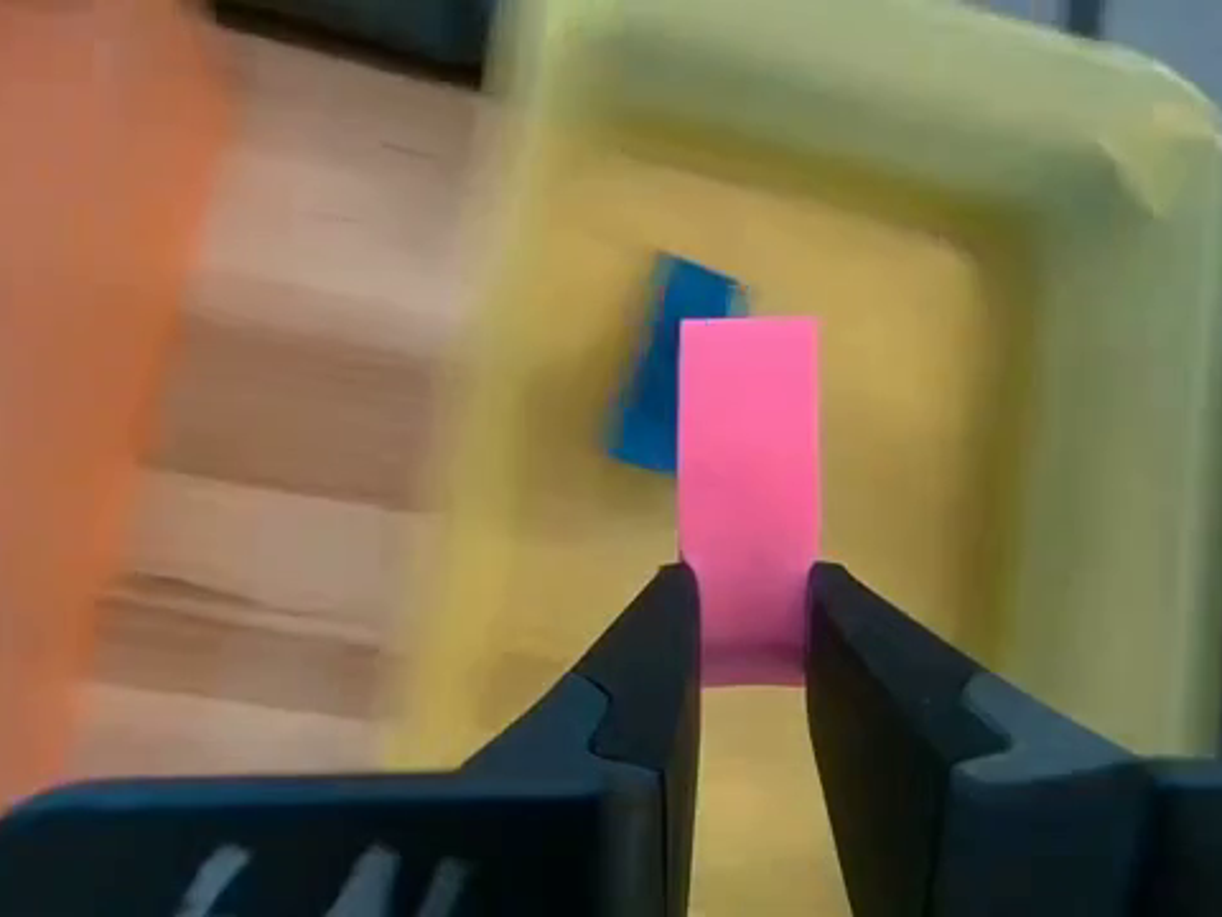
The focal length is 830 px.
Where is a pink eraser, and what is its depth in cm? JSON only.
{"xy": [747, 429], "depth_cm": 10.0}
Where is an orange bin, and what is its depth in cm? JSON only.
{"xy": [39, 123], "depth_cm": 17.3}
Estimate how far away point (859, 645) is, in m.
0.081
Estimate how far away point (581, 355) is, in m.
0.190
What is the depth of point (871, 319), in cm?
20.3
